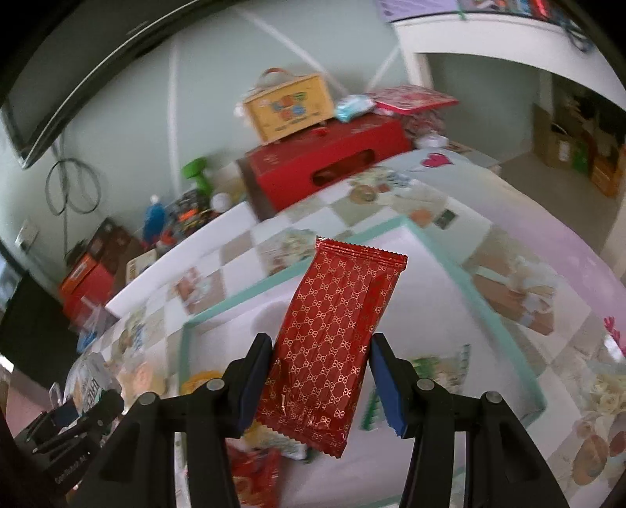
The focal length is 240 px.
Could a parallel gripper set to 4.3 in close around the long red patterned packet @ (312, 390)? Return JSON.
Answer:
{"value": true}
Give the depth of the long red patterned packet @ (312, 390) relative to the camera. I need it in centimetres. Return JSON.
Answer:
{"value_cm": 10.2}
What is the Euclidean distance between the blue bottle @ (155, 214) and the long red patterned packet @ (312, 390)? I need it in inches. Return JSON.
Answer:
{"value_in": 25.1}
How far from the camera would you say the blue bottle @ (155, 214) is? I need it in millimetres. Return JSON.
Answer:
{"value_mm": 523}
